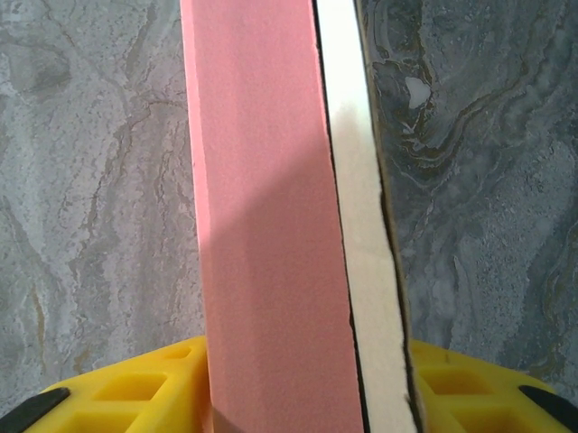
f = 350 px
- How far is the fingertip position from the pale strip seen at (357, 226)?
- 1.9 inches
